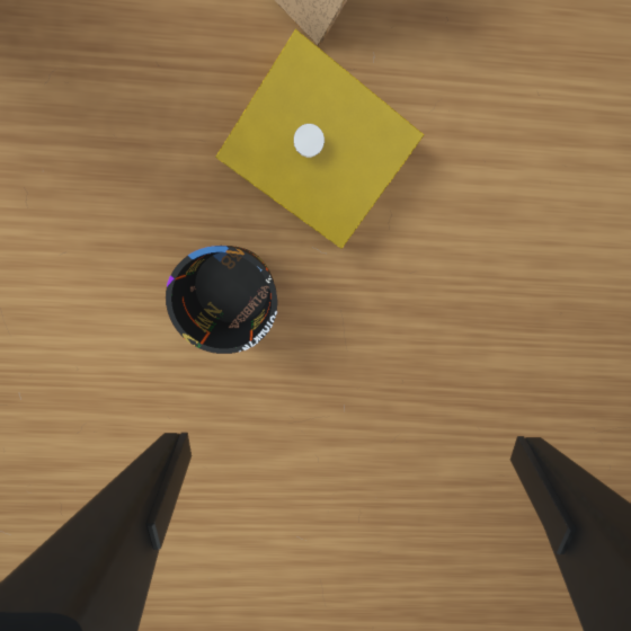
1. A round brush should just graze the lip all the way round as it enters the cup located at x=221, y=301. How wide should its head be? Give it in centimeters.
4.5 cm
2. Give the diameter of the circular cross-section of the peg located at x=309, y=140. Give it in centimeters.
1.3 cm
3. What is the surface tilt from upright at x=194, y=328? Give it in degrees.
6°
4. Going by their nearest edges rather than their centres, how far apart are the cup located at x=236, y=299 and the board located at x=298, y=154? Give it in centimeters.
2.6 cm
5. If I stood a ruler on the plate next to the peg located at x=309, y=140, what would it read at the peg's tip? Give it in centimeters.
0.6 cm
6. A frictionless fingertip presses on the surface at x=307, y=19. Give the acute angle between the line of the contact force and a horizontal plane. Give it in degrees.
38°
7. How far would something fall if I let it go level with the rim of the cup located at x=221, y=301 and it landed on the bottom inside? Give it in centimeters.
3.1 cm
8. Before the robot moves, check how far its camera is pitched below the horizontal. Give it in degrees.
74°
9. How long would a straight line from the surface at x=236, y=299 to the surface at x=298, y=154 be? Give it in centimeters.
7.8 cm
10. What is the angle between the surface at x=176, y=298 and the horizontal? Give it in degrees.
83°
